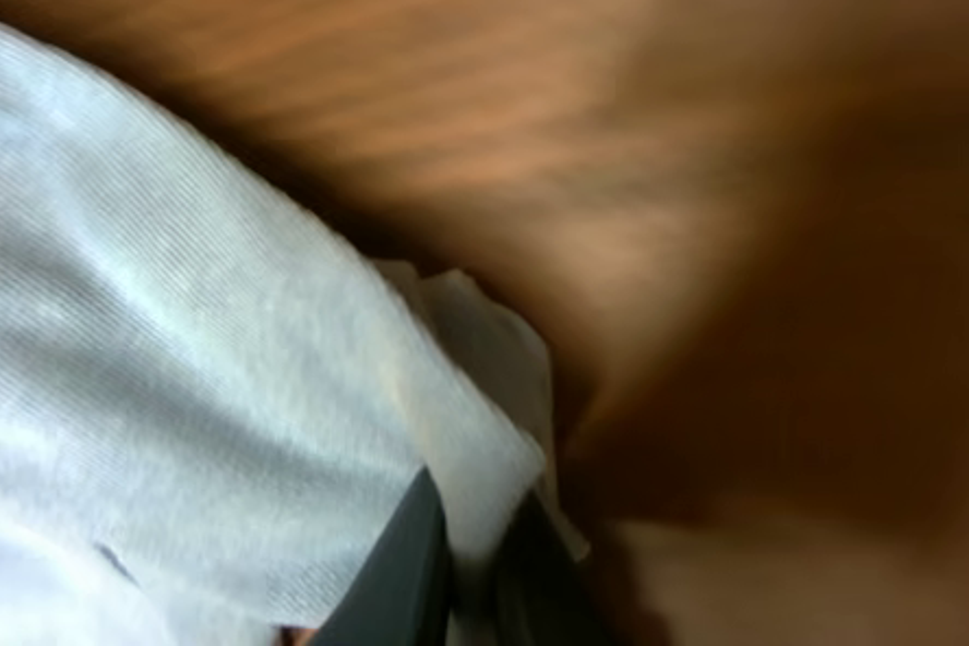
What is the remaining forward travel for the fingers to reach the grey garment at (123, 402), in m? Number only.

0.018

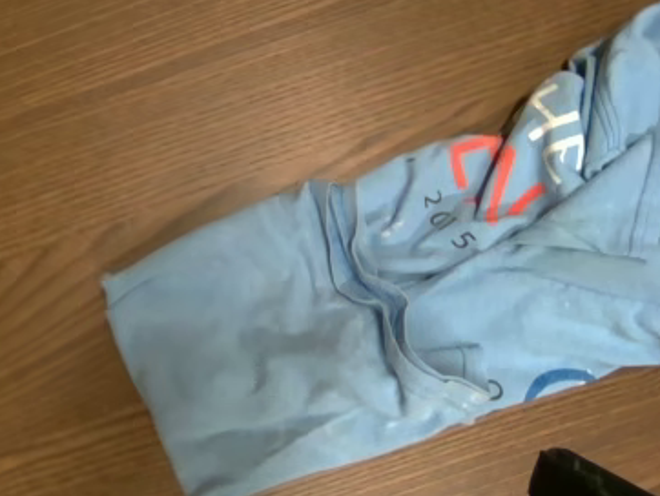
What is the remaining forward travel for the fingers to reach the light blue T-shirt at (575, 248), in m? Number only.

0.255

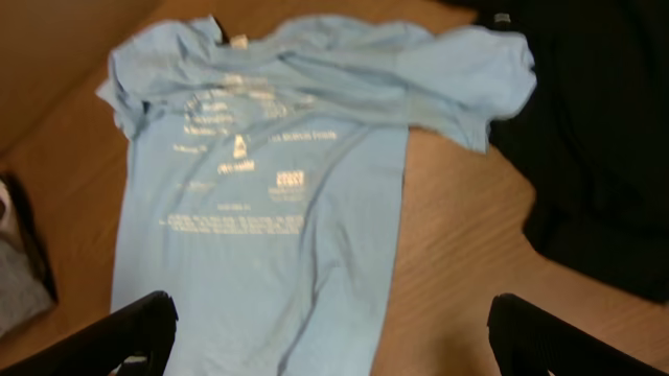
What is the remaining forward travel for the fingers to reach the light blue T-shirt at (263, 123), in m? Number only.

0.413

